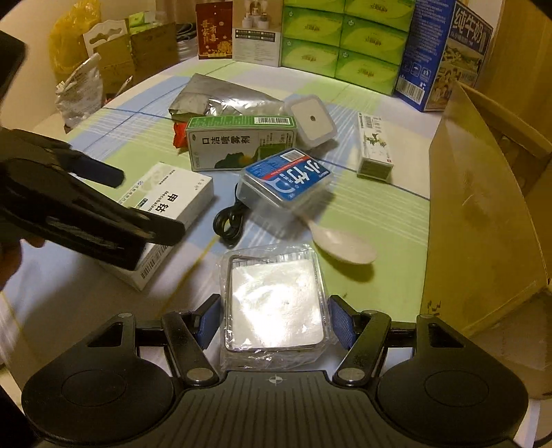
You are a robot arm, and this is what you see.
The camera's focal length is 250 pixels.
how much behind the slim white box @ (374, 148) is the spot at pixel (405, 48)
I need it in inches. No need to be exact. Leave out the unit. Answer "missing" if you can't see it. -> 3
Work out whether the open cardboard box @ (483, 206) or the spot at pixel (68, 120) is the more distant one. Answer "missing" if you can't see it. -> spot at pixel (68, 120)
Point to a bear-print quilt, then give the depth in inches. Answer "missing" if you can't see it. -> missing
